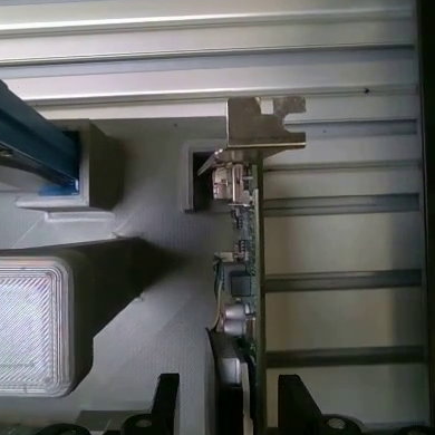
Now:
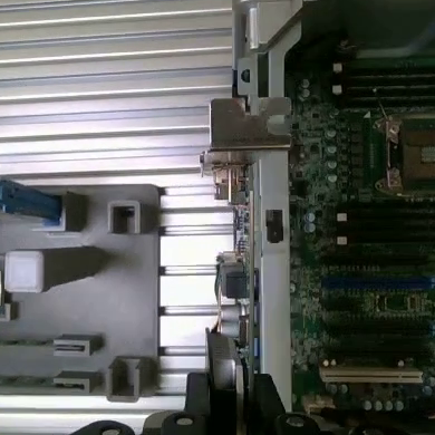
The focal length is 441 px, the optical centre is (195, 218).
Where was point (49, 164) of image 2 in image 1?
[47, 82]
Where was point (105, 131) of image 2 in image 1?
[155, 18]
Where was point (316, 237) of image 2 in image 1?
out of view
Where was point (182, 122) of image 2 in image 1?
[304, 1]
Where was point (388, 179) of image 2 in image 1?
out of view
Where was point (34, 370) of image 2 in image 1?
out of view
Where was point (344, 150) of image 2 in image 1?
out of view
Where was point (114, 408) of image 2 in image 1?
out of view
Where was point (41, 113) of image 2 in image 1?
out of view
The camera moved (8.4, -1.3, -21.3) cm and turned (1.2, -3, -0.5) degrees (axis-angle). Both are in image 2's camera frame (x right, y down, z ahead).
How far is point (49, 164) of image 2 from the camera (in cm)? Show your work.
Match in image 1: (47, 82)
Lens distortion: small
Corrected for the turn = (47, 82) rotated by (-1.2, 3, 0.5) degrees = (74, 93)
Parallax in y = 93 − 164 = -71 px
Pixels from centre = 93 − 218 = -125 px
Depth = (focal length × move down − pixels from centre × move ahead) / parallax = (441 × (-1.3) − (-125) × (-21.3)) / (-71) = (-573.3 − 2662.5) / (-71) = -3235.8 / (-71) = 45.6 cm
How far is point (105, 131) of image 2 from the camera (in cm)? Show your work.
Match in image 1: (155, 18)
Lens distortion: small
Corrected for the turn = (155, 18) rotated by (-1.2, 3, 0.5) degrees = (180, 29)
Parallax in y = 29 − 131 = -102 px
Pixels from centre = 29 − 218 = -189 px
Depth = (focal length × move down − pixels from centre × move ahead) / parallax = (441 × (-1.3) − (-189) × (-21.3)) / (-102) = (-573.3 − 4025.7) / (-102) = -4599 / (-102) = 45.1 cm
